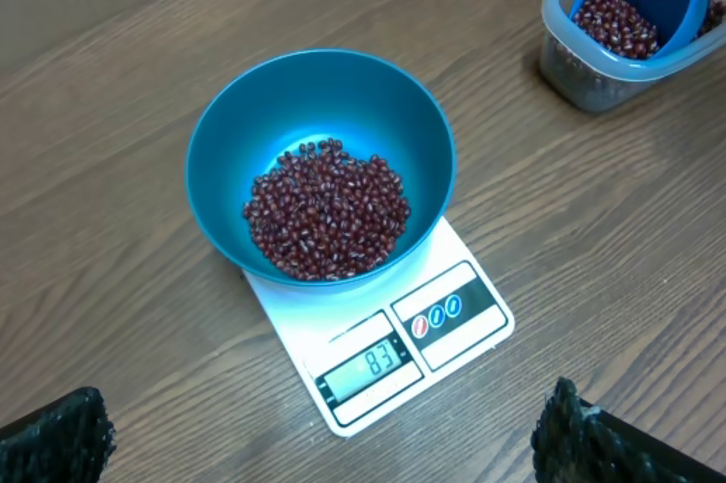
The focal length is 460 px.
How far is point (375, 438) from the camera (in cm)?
31.7
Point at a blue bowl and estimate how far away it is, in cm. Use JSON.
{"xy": [322, 93], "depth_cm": 33.0}
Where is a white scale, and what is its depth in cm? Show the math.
Pixel: (378, 336)
Opposite edges: (291, 358), (472, 256)
Size in pixels = √((472 - 291)² + (358 - 256)²) = 208 px
True size ≈ 15.1 cm
Depth = focal length × true size / size in pixels = 460 × 15.1 / 208 = 33.4 cm
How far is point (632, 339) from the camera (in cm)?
33.1
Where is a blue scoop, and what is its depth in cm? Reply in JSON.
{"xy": [671, 21], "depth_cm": 36.5}
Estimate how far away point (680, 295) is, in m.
0.340
